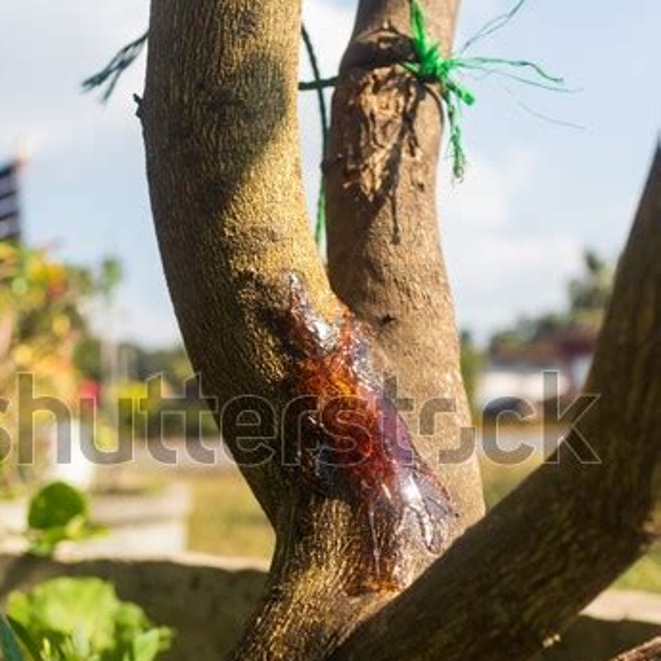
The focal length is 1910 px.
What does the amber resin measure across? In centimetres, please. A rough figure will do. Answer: About 6 centimetres.
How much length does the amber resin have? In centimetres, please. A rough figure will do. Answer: Somewhere around 16 centimetres.
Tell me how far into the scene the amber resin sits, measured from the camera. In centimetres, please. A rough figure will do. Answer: Estimated at 96 centimetres.
